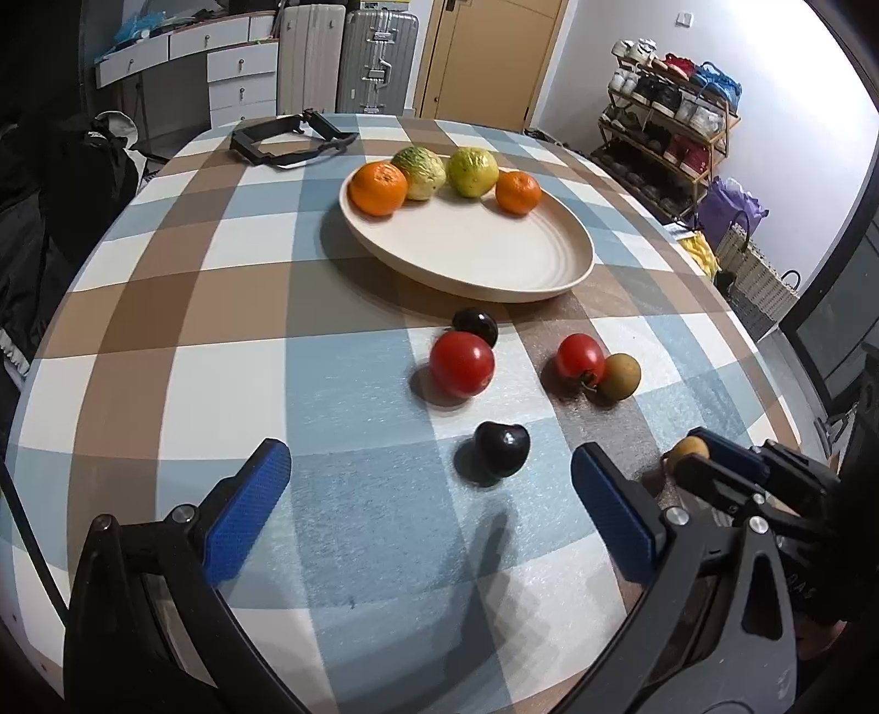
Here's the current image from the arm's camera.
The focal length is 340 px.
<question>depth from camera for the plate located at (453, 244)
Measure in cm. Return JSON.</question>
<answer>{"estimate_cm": 23.8}</answer>
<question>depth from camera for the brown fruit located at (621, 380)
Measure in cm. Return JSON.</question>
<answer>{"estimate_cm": 16.2}</answer>
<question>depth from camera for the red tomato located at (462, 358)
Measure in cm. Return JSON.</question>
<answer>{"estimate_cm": 14.4}</answer>
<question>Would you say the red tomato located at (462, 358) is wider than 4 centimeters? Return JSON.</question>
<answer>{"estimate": false}</answer>
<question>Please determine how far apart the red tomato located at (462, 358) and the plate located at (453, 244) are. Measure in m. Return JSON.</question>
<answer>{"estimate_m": 0.123}</answer>
